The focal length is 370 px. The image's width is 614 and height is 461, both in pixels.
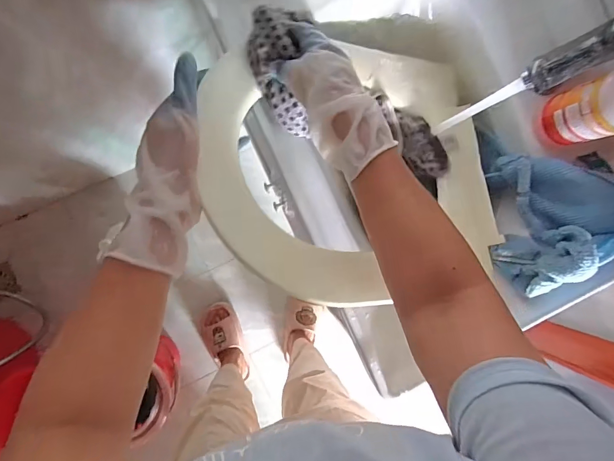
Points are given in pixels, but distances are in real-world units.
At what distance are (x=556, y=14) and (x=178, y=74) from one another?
0.51 metres

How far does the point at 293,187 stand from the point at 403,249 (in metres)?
0.19

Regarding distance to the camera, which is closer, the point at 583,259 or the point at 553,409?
the point at 553,409

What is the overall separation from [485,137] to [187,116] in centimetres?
46.3

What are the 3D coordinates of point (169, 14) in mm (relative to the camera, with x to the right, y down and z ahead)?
(-190, -298, 514)

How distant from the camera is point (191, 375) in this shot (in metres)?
1.13

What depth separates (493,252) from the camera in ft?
1.73

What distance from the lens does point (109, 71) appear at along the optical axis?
60.1 centimetres

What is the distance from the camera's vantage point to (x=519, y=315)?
51.5 centimetres

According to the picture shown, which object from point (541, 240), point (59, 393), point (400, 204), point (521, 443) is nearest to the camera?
point (521, 443)

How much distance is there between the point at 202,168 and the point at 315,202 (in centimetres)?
16.1

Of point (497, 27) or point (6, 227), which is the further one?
point (6, 227)

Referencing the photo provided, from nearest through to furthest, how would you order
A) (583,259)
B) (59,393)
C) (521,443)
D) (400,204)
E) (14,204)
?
(521,443), (59,393), (400,204), (583,259), (14,204)

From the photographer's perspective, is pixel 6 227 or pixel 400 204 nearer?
pixel 400 204

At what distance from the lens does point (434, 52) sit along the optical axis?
56.1cm

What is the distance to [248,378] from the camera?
3.819ft

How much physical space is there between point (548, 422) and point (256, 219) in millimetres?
290

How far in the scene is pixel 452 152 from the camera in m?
0.55

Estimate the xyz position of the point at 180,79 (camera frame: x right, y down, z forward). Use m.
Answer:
(-0.118, -0.141, 0.349)

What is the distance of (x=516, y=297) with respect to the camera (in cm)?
51.4

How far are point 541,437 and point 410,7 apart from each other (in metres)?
0.56

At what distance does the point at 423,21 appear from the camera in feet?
1.77

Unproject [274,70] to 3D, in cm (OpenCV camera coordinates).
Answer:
(-3.6, -18.0, 42.1)
